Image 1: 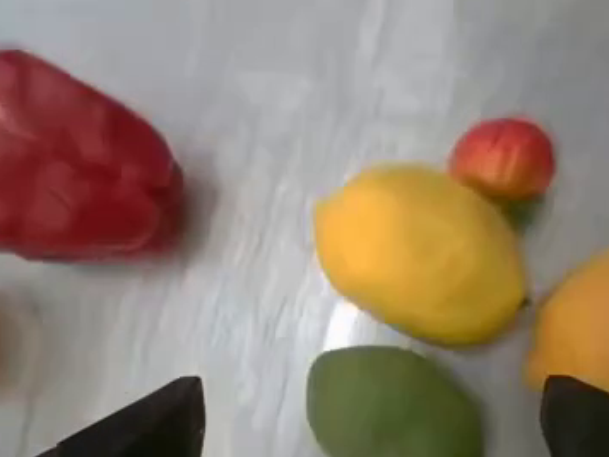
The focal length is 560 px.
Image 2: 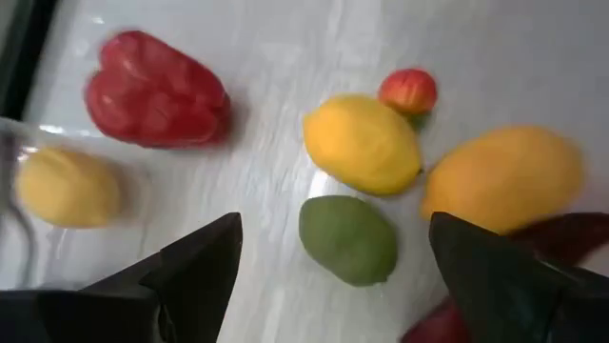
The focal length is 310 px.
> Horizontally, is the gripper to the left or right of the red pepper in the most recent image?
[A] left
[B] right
B
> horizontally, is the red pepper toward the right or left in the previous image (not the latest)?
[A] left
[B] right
A
